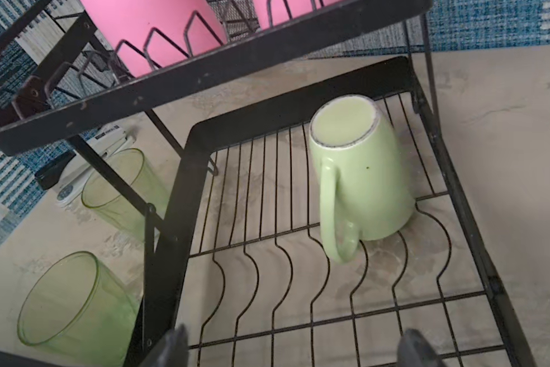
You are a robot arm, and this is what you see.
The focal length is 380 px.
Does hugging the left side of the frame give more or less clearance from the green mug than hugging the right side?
More.
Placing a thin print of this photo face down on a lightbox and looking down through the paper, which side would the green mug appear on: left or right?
Left.
